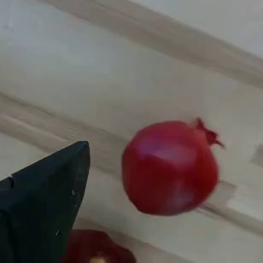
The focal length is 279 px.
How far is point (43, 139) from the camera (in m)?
0.17
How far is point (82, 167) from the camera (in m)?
0.10
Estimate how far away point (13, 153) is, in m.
0.17
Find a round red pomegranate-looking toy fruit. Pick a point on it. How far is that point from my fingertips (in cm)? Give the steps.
Where the fingertips would meet: pixel (189, 155), depth ≈ 10.9 cm
Round red pomegranate-looking toy fruit: pixel (170, 167), depth ≈ 11.9 cm
Forward = object depth − fingertip depth = 11.9 − 10.9 = 1.0 cm
Right of the fingertips ≈ -0.7 cm
Down from the fingertips ≈ 0.7 cm
Total distance = √(forward² + right² + down²) = √(1.0² + (-0.7)² + 0.7²) = 1.4 cm
